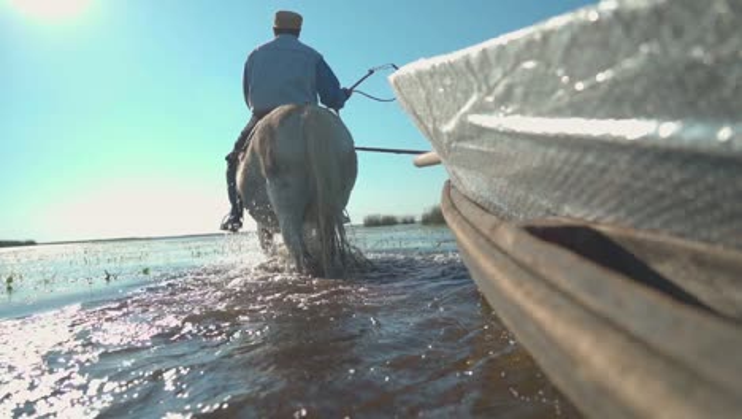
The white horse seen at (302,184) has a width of 69.8 centimeters.
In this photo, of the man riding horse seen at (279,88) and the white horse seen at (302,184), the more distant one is the man riding horse.
